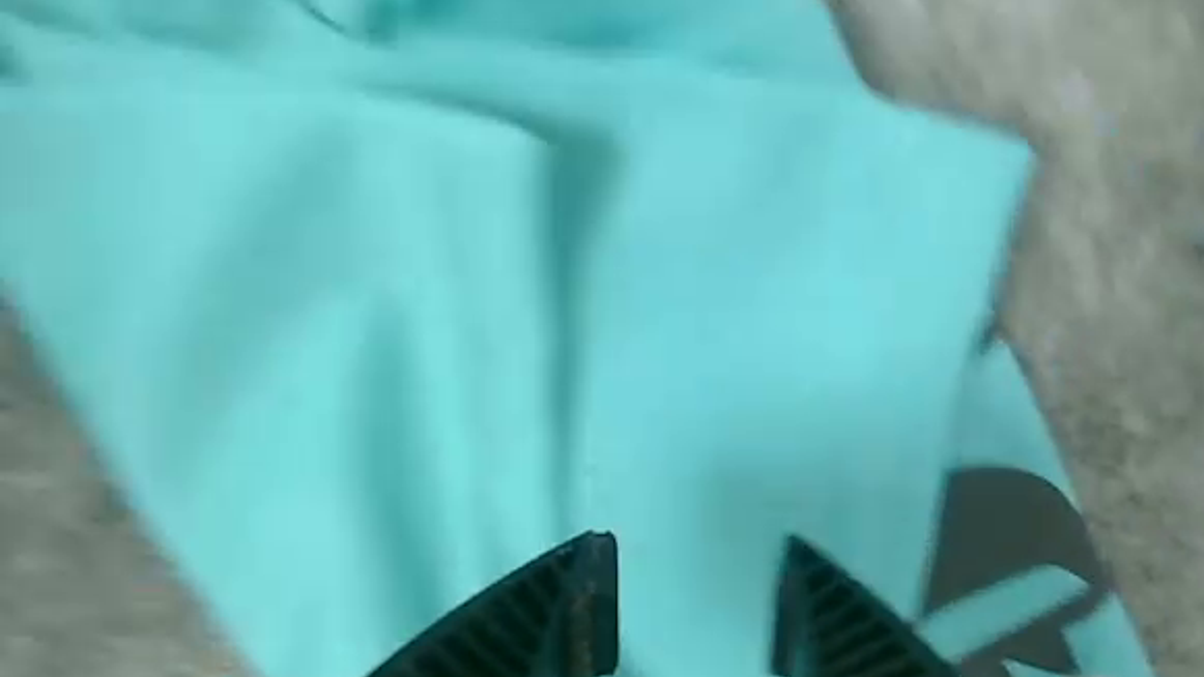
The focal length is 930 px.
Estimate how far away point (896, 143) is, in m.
0.142
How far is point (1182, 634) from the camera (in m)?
0.173
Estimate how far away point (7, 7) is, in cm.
12.9
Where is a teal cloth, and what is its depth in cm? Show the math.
Pixel: (448, 245)
Endpoints: (75, 409), (1035, 409)
Size in the image = 1035 - 75 = 960 px
Physical size ≈ 15.5 cm
Depth = focal length * physical size / size in the image = 930 * 15.5 / 960 = 15.0 cm
